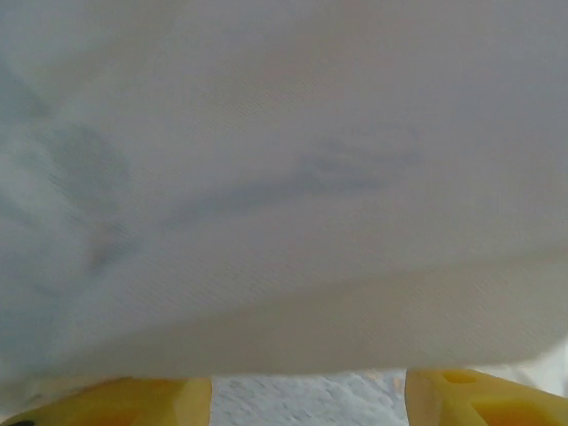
In the approach direction, what's the distance between the fingertips and the cloth near <230, 178>? A rough figure will do. ~1 inch
Tell me whether the cloth near <230, 178> is left or right of the end effector. left
camera view, up or down, to get the fingers pointed at the cloth near <230, 178> up
